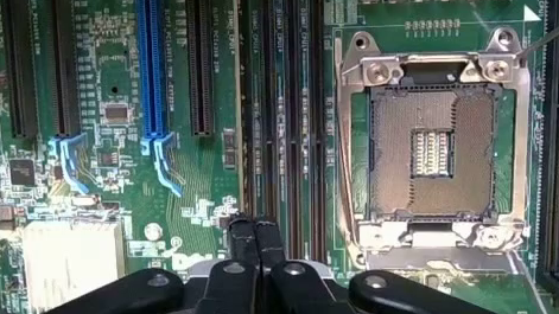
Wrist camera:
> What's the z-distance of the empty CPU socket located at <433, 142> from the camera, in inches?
7.6
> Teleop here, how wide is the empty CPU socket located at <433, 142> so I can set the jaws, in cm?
4.9
